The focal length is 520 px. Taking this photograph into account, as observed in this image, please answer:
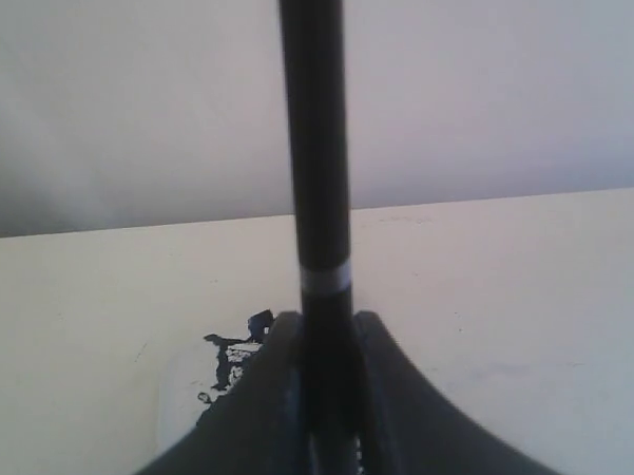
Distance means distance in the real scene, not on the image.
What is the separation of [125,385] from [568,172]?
0.624 meters

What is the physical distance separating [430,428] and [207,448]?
0.030 metres

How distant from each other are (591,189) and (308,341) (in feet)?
2.300

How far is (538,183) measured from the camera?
2.328 ft

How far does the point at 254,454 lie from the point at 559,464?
16.86 inches

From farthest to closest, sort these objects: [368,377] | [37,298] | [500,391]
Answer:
[37,298]
[500,391]
[368,377]

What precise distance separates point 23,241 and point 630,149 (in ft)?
3.531

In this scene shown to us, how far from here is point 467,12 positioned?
1.917 feet

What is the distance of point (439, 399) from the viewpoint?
0.082m

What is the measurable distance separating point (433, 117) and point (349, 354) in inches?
24.85

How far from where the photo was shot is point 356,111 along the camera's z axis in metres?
0.712

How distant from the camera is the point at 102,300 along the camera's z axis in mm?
807

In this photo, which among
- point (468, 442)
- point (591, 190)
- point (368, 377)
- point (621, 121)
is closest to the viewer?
point (468, 442)

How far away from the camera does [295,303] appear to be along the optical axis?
2.149ft

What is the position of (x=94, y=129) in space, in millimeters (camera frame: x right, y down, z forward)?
(-372, -181, 870)

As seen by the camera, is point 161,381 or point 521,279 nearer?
point 521,279

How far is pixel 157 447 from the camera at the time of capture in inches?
21.80

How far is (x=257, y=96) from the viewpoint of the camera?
29.00 inches

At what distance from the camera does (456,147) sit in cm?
70.8

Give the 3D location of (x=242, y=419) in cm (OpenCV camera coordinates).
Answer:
(-1.1, 2.7, 7.9)

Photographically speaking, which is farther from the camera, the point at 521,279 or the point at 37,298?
the point at 37,298

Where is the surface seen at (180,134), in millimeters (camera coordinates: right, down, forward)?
(-218, -165, 828)

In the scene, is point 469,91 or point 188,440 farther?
point 469,91
